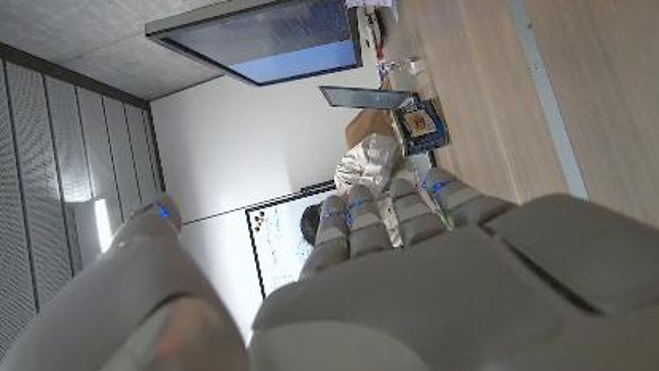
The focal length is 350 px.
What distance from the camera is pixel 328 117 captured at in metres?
2.262

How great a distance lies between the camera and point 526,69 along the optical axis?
26.3cm

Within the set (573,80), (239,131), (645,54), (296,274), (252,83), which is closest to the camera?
(645,54)

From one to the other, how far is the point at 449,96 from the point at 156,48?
1.869 meters

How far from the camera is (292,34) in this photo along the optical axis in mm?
711

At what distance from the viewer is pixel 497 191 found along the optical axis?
39.0cm

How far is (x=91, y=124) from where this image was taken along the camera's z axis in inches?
71.51

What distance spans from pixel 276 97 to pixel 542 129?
7.061 ft

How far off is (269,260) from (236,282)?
1.196 ft

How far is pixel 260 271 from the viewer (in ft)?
6.616

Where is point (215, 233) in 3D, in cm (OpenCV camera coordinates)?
(-75.4, 28.4, 224.5)

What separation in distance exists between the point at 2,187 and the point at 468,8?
1752 millimetres

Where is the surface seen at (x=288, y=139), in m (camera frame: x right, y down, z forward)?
(-0.279, -0.280, 2.275)

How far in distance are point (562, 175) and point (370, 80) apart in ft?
7.191

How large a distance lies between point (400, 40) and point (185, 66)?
5.585 feet

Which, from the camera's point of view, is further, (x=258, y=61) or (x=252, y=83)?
(x=252, y=83)

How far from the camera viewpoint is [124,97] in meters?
2.148

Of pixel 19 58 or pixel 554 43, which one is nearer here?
pixel 554 43

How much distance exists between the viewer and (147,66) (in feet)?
6.425

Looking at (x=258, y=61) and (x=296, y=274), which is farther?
(x=296, y=274)

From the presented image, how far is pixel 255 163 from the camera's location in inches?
90.10

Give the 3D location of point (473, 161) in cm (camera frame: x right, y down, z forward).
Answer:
(16.7, -2.7, 44.1)

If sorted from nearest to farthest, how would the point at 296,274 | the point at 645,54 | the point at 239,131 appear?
the point at 645,54 → the point at 296,274 → the point at 239,131
